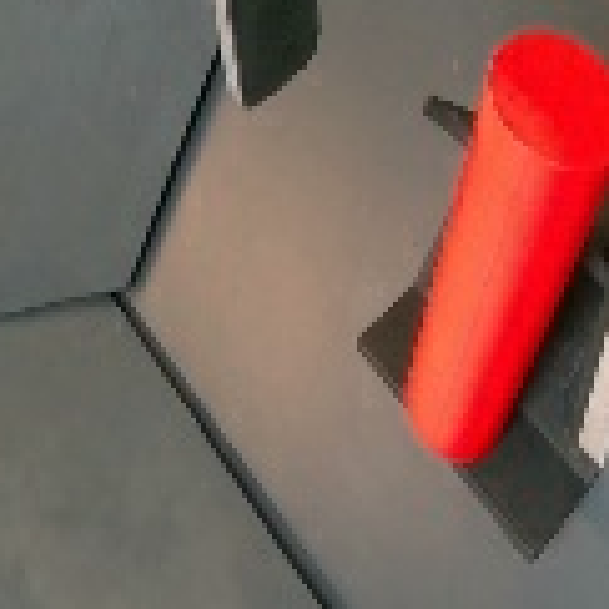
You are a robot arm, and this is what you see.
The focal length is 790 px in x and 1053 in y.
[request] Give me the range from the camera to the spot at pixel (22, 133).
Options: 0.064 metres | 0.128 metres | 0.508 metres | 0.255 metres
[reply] 0.508 metres
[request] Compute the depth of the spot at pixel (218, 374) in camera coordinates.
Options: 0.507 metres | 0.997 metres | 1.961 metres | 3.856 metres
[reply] 0.507 metres
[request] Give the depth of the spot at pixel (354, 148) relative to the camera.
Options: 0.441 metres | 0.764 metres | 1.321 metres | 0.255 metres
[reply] 0.441 metres
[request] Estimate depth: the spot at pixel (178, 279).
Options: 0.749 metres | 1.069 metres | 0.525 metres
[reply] 0.525 metres
